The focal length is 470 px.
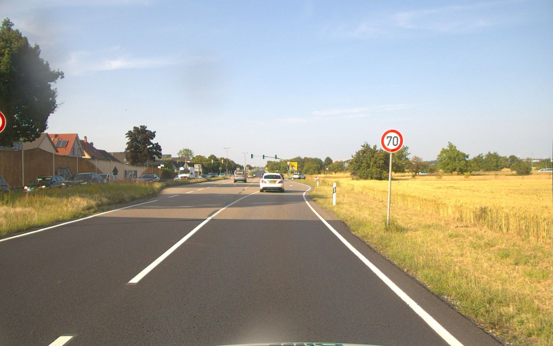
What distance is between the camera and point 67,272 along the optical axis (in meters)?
6.98

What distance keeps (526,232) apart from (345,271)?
7.16m

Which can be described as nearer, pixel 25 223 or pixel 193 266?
pixel 193 266

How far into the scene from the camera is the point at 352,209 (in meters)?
18.6

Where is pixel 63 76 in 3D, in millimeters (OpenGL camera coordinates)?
(-21705, 8873, -46389)

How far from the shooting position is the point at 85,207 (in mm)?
15753

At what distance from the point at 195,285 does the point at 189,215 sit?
989cm

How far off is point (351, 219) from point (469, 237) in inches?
180

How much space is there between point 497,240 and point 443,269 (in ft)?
12.6

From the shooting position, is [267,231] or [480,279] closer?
[480,279]

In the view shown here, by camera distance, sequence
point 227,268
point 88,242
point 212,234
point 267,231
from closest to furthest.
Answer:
point 227,268 < point 88,242 < point 212,234 < point 267,231

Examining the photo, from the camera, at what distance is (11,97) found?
3788cm

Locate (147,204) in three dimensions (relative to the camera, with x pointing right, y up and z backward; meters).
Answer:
(-6.05, -1.48, -21.06)

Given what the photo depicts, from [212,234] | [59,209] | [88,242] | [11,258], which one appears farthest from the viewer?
[59,209]

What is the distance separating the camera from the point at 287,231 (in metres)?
12.1

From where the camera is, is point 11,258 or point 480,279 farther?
point 11,258

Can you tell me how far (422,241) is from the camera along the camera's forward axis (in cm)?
1017

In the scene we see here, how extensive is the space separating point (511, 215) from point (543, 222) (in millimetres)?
1394

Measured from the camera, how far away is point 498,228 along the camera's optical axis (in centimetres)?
1329

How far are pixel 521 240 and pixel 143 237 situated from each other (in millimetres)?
9102

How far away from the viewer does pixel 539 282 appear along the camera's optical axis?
6.54m

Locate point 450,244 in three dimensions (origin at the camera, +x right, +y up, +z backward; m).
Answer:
(3.69, -1.53, -10.11)

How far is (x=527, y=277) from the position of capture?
6.86 metres
